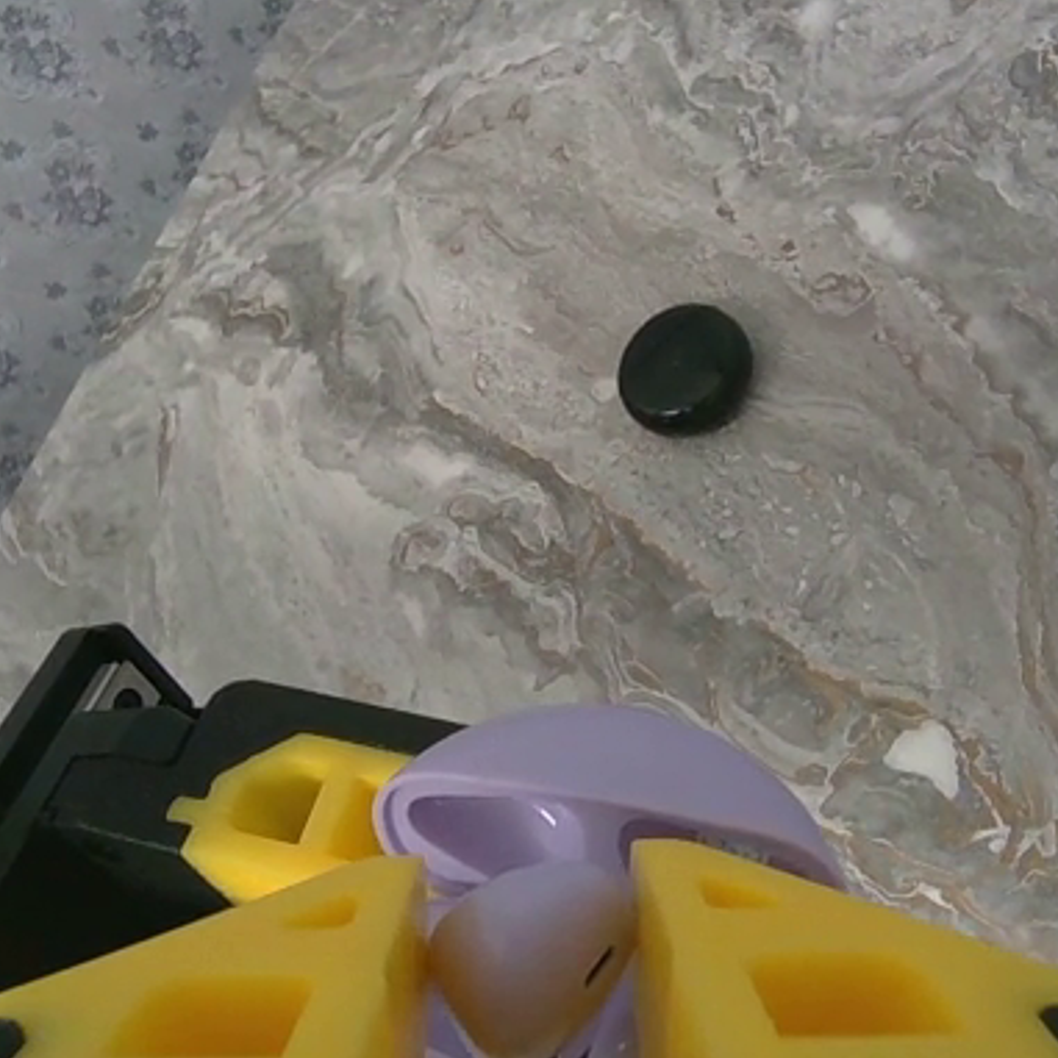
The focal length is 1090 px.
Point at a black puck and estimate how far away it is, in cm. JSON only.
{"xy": [687, 367], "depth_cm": 37.7}
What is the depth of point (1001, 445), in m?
0.326
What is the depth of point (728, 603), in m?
0.357
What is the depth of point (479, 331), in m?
0.469
